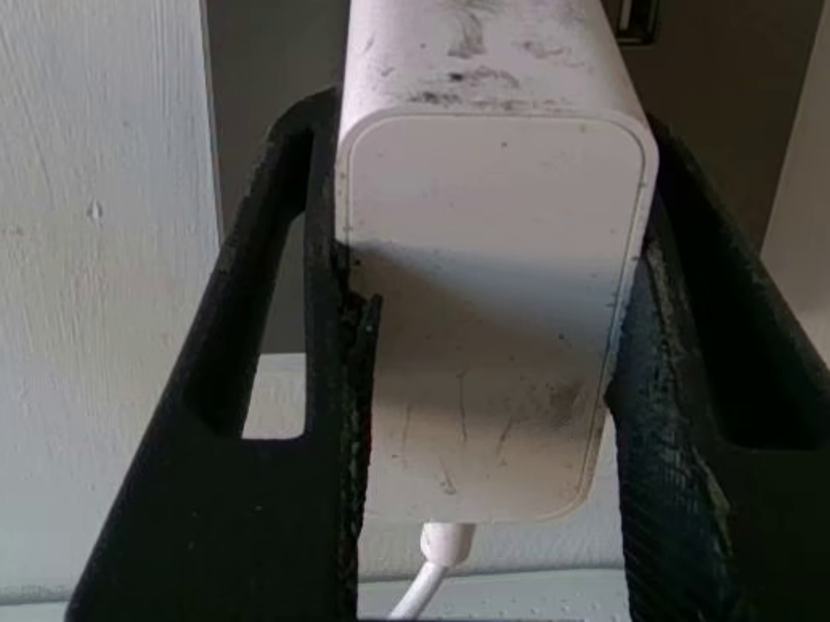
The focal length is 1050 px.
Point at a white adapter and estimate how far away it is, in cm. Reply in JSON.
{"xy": [496, 148], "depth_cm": 9.5}
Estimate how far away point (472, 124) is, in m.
0.094
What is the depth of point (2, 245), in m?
0.169
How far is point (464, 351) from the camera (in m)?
0.108
